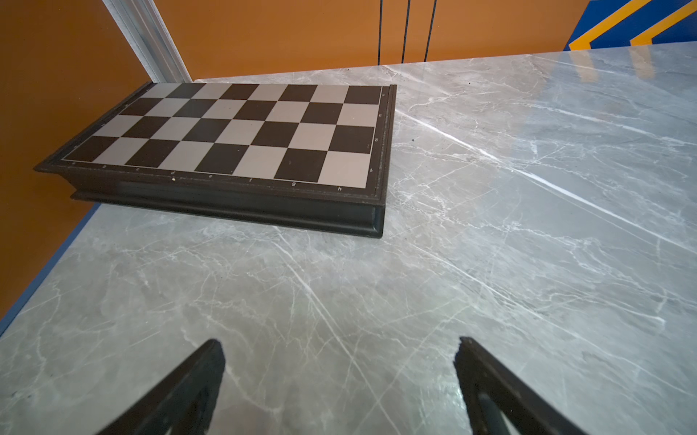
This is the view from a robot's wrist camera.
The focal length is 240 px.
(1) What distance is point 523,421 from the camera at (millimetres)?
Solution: 64 mm
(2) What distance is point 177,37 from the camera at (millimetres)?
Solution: 366 mm
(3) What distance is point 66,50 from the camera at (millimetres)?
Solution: 255 mm
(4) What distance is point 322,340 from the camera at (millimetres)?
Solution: 153 mm
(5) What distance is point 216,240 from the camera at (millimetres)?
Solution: 205 mm
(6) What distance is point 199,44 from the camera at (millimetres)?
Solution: 373 mm
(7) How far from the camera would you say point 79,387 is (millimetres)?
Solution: 148 mm
